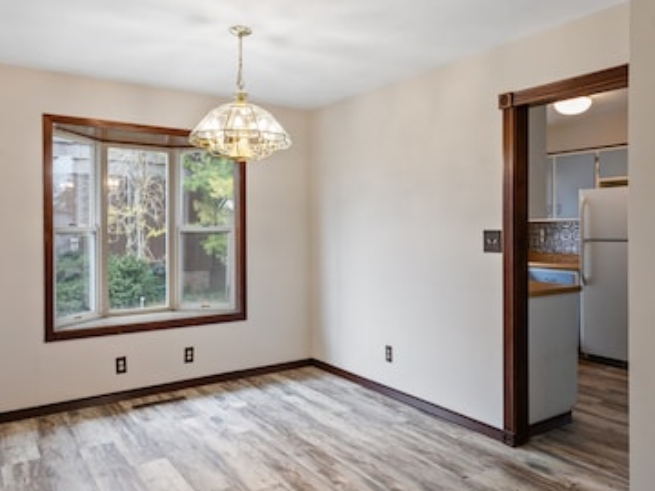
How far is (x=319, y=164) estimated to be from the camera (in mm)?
5019

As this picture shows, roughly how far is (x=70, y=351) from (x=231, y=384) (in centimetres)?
128

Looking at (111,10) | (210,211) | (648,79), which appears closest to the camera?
(648,79)

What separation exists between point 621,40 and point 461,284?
66.9 inches

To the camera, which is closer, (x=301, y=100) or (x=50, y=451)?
(x=50, y=451)

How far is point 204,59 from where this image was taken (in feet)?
11.8

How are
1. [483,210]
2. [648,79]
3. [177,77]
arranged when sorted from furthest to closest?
1. [177,77]
2. [483,210]
3. [648,79]

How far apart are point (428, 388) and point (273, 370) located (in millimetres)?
1642

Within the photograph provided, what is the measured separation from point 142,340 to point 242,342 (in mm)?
849

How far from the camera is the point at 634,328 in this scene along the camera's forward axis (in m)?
2.14

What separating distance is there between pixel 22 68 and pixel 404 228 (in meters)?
2.90

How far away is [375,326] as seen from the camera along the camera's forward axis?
4.36 meters

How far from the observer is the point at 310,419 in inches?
147

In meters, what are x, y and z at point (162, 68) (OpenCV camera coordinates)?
(-1.14, -1.24, 3.83)

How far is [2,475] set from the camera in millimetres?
2974

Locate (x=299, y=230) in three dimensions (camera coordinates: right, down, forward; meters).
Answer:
(-0.26, -0.14, 5.10)

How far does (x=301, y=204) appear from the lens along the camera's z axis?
511cm

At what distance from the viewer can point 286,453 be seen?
125 inches

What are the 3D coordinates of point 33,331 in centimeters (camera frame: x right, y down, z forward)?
(-205, 61, 388)

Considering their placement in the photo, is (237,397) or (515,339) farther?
(237,397)

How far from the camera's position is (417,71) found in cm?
384

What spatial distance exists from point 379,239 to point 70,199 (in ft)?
7.90
